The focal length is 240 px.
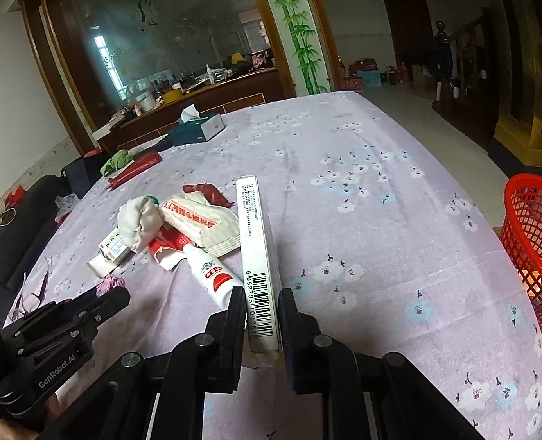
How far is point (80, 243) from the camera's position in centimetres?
38.9

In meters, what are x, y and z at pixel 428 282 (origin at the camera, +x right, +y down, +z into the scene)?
(0.134, 0.051, 0.166)

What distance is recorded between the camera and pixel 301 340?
0.080m

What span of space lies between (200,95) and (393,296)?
118.9cm

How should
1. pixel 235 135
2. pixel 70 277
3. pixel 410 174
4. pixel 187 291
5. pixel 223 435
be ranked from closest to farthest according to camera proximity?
pixel 223 435
pixel 187 291
pixel 410 174
pixel 70 277
pixel 235 135

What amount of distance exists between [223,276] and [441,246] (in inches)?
8.03

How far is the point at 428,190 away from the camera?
242mm

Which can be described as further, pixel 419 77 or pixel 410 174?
pixel 419 77

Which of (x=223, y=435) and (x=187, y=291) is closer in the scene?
(x=223, y=435)

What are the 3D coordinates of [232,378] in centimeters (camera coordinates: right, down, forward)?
(-1.2, 5.1, 6.4)

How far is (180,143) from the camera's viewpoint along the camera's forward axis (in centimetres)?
63.4

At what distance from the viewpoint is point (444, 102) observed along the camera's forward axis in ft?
7.093

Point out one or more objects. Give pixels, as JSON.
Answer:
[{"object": "single red basket", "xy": [541, 251]}]

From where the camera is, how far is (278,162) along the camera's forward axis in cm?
39.1

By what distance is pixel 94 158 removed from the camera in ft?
3.828

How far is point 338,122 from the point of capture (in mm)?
473

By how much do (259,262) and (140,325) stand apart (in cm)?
17.8

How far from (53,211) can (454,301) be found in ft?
5.583
